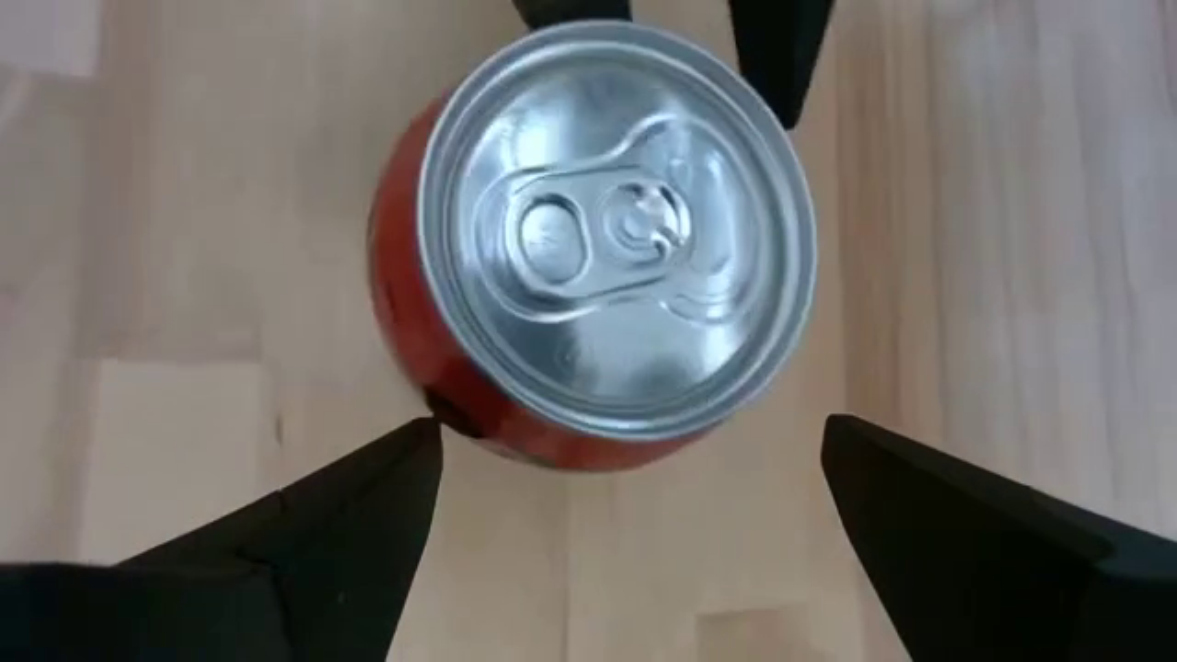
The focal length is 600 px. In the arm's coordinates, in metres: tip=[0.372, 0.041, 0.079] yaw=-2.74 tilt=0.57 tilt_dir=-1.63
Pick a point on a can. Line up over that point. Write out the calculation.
Can: pixel (594, 232)
Spot straight below the gripper: (644, 436)
Offset right in the image: about -0.016 m
Offset up in the image: about 0.031 m
Image right, in the arm's axes = (cos(yaw), sin(yaw)) = (cos(-2.74), sin(-2.74)) = (-0.920, -0.391)
Image up, in the arm's axes = (-sin(yaw), cos(yaw)) = (0.391, -0.920)
Move = offset right * image right + offset up * image up = -0.016 * (-0.920, -0.391) + 0.031 * (0.391, -0.920) = (0.027, -0.022) m
Goal = tip + move = (0.372, 0.041) + (0.027, -0.022) = (0.399, 0.019) m
Length of the move = sqrt(0.027^2 + (-0.022)^2) = 0.035 m
Lined up to begin with (within 0.02 m)? 0.035 >= 0.02, so no
